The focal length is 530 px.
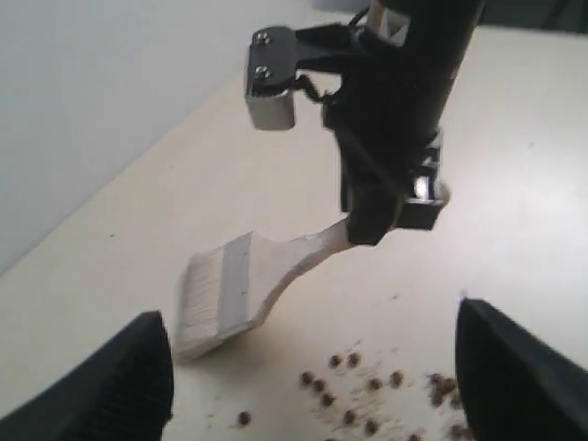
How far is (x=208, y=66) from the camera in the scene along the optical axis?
680mm

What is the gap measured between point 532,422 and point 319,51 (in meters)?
0.214

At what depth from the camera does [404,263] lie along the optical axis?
0.448 m

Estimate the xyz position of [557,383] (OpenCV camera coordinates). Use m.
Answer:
(0.040, 0.024, 0.081)

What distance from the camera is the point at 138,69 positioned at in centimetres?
56.7

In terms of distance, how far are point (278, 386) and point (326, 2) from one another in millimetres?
770

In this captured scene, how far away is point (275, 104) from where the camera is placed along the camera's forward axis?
25.1cm

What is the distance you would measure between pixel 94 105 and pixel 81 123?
0.075 feet

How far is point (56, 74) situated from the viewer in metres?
0.473

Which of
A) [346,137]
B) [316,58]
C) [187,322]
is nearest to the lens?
[316,58]

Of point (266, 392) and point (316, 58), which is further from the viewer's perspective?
point (266, 392)

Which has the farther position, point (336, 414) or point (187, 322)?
point (187, 322)

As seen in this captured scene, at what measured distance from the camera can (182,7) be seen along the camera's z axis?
0.601 m

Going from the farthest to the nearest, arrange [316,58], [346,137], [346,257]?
[346,257] → [346,137] → [316,58]

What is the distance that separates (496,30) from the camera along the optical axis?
30.32 inches

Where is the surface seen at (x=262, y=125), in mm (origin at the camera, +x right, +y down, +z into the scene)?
(-16, -47, 265)

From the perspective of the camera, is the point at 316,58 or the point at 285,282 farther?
the point at 285,282

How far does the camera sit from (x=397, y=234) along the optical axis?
1.556 ft

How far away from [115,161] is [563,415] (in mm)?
561

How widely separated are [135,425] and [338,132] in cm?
21.5

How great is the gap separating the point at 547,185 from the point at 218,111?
39.0 centimetres

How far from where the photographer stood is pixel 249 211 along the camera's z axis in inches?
20.44

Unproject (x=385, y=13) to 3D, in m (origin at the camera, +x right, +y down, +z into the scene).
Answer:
(0.044, -0.099, 0.252)
